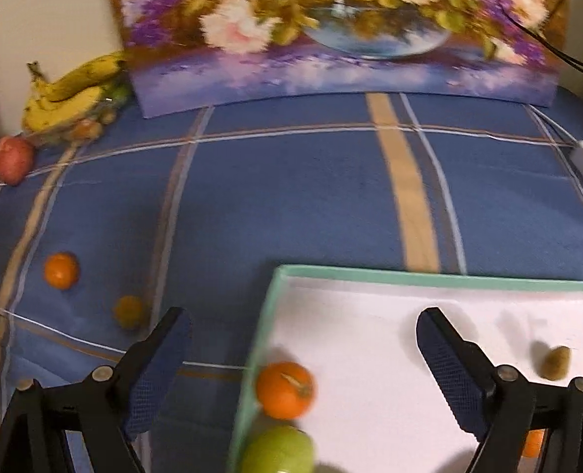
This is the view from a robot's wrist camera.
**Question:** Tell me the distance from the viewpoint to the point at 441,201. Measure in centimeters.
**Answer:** 22.9cm

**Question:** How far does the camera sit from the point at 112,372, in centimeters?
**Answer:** 6.9cm

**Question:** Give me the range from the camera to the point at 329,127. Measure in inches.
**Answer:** 11.5in

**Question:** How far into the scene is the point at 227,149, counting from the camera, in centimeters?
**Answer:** 29.2cm

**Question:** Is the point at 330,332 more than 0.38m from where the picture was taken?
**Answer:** nope

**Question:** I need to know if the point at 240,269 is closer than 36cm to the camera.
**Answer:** yep

